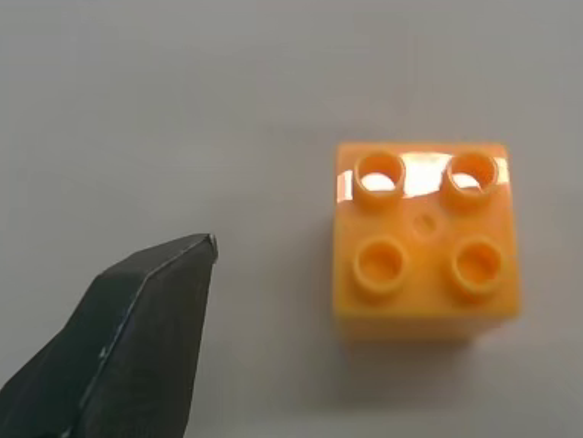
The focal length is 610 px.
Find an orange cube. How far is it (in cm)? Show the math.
Position in the image: (426, 270)
Edge pixels: (334, 241), (515, 241)
Span in the image = 515 - 334 = 181 px
Actual span ≈ 3.1 cm
Depth = focal length · actual span / span in the image = 610 · 3.1 / 181 = 10.4 cm
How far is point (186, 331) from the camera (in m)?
0.086
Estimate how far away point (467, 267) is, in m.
0.103
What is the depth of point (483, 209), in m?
0.106
